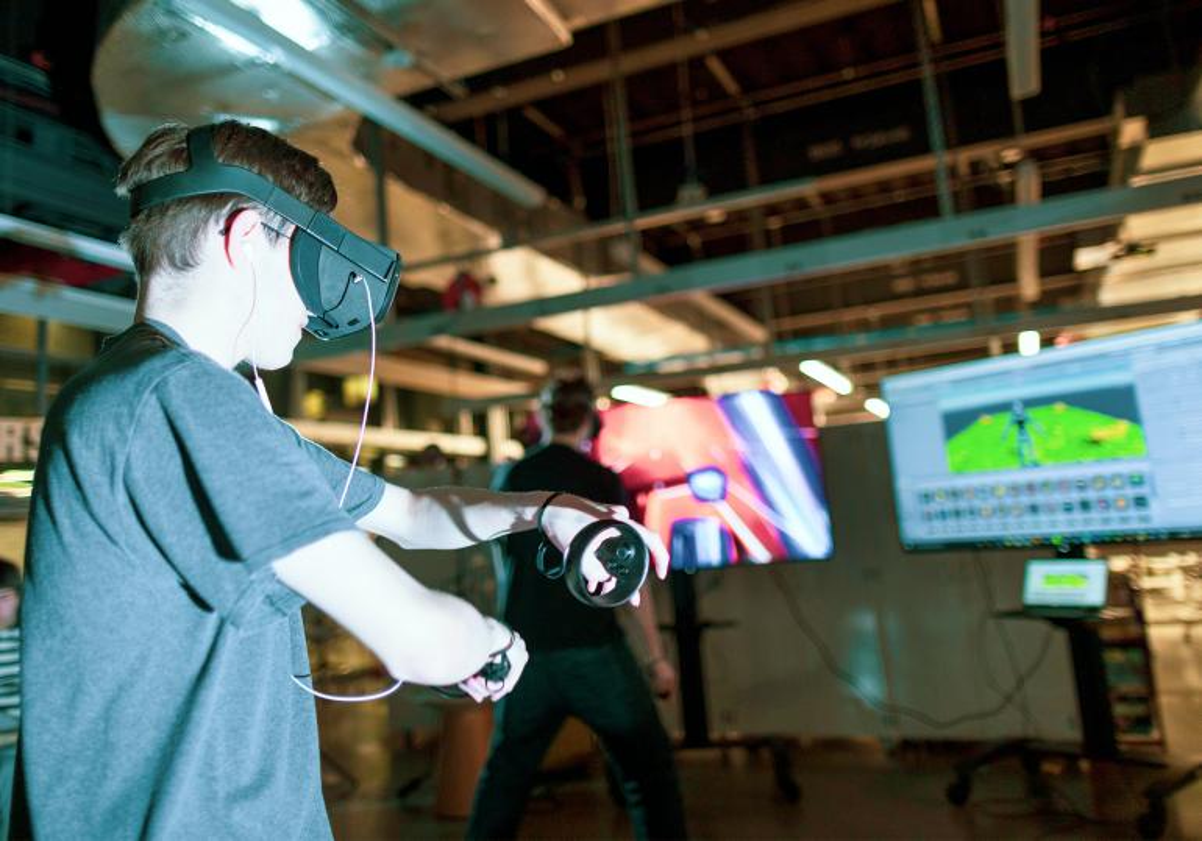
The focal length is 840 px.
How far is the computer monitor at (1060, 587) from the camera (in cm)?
289.1
